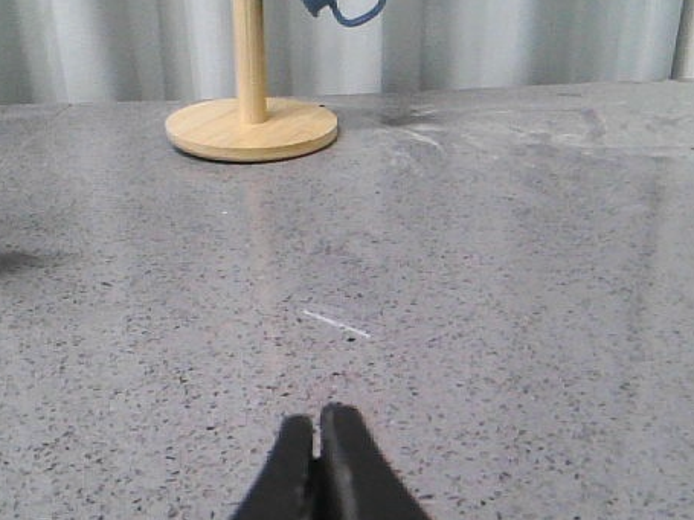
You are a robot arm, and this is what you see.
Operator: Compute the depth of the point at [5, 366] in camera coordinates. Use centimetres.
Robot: Roughly 27.9 centimetres.
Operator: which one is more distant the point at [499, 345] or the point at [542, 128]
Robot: The point at [542, 128] is further.
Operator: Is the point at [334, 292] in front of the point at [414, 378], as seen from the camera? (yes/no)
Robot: no
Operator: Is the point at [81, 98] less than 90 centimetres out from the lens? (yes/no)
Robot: yes
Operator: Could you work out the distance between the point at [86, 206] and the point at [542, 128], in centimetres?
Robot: About 32.1 centimetres, straight-line.
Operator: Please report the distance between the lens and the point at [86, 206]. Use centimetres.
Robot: The camera is 43.4 centimetres from the point at [86, 206].
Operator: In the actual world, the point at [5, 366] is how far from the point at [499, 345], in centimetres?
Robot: Estimated: 18.8 centimetres.
